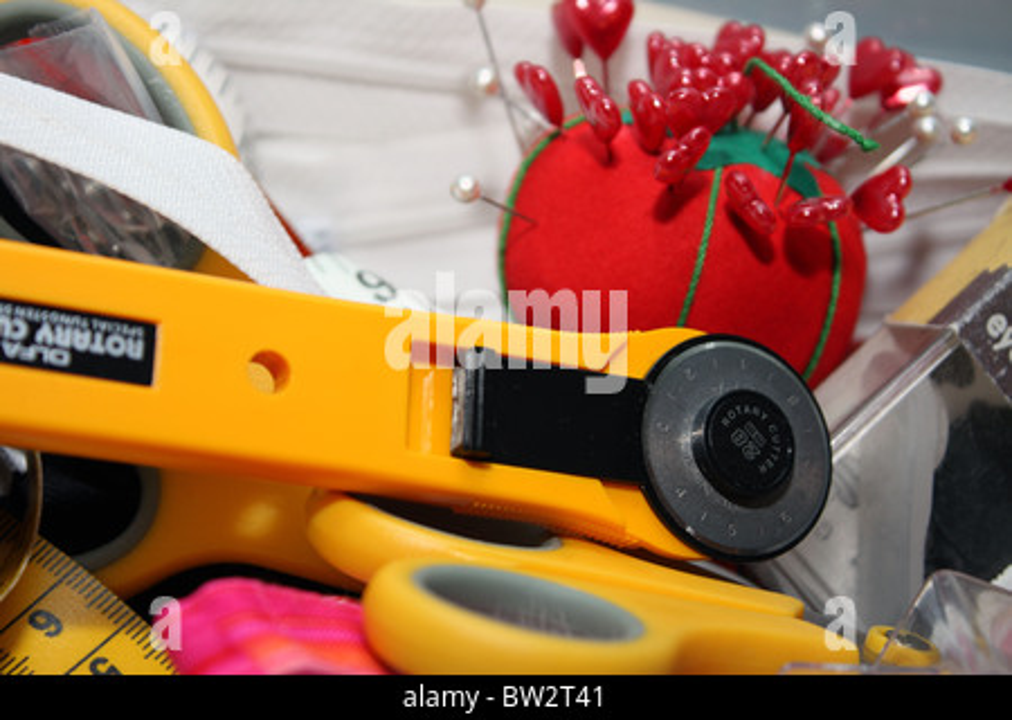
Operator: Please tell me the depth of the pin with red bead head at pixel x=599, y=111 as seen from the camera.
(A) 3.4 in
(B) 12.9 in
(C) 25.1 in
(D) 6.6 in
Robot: (B) 12.9 in
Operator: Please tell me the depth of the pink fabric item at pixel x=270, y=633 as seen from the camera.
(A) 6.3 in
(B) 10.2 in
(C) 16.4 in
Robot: (B) 10.2 in
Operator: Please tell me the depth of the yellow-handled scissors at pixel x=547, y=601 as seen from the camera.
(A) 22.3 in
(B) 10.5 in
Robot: (B) 10.5 in
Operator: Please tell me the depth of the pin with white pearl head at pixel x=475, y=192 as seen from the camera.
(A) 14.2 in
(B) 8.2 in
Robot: (A) 14.2 in
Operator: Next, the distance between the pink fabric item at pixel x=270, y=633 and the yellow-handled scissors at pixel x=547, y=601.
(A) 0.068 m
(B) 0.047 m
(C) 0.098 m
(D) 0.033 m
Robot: (B) 0.047 m
